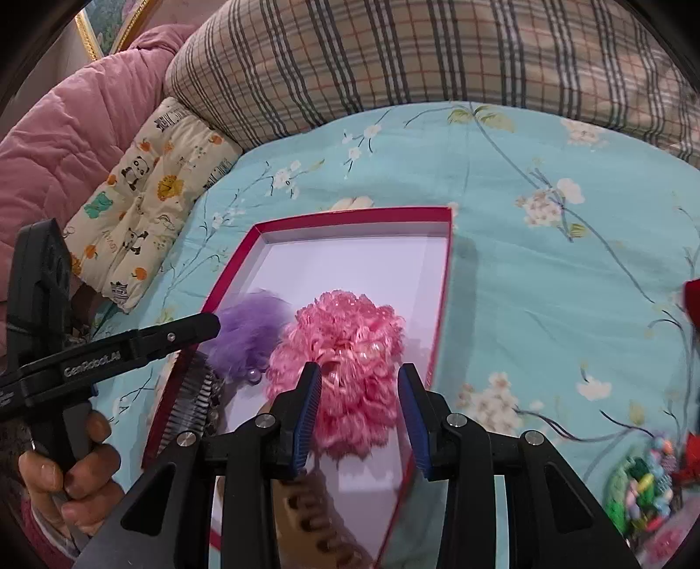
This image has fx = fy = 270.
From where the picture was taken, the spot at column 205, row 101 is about 38.3 centimetres away.
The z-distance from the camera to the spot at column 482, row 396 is 14.1 centimetres.
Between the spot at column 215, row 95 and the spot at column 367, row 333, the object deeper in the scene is the spot at column 215, row 95.
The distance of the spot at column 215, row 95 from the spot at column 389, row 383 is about 57.7 centimetres.
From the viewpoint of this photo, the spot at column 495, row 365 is 14.9 centimetres away.
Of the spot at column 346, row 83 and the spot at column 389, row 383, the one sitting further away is the spot at column 346, row 83.
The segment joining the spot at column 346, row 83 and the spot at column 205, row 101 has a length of 32.7 centimetres.
